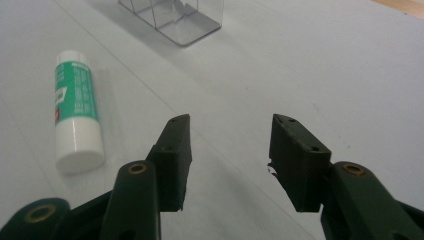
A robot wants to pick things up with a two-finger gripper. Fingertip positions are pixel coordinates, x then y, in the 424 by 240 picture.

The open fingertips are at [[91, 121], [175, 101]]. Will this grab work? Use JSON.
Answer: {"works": false, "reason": "finger_hits_object"}

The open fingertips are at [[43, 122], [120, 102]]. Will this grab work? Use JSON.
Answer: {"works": true}

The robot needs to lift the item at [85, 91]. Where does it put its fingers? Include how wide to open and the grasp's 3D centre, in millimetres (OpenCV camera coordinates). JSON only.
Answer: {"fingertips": [[49, 118], [114, 101]], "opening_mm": 45, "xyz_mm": [-95, -7, 160]}

